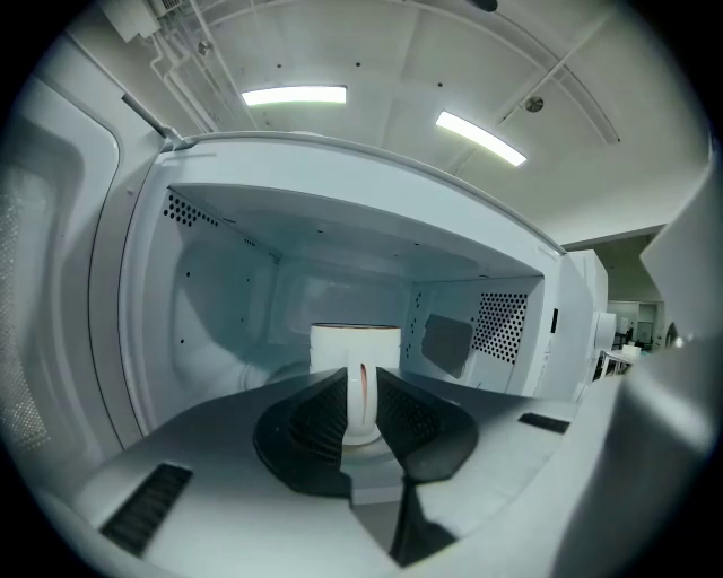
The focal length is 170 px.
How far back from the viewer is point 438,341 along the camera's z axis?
23.8cm

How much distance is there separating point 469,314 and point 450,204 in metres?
0.156

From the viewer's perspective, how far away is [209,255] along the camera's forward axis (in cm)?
12.6

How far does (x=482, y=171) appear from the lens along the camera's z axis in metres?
2.543

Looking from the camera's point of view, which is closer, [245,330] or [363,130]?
[245,330]

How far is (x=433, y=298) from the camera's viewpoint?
279 millimetres

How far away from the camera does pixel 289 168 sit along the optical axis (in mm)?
71

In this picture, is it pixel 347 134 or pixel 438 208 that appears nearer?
pixel 438 208

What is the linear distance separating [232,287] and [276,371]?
0.130m

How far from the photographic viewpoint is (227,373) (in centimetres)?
16.6

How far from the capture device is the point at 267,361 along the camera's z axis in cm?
23.0

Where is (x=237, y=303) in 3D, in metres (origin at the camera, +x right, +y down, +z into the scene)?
(-0.174, 0.025, 0.214)

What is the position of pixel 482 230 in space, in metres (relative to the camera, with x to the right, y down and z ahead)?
(0.075, -0.033, 0.088)

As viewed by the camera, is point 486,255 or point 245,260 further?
point 245,260

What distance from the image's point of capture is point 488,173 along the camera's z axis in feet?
8.310

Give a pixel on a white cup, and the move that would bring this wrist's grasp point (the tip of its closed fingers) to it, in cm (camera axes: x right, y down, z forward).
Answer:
(354, 349), offset (-1.2, -0.9, 0.3)

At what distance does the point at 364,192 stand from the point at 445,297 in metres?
0.222

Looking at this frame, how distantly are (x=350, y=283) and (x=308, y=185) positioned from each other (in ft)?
0.884
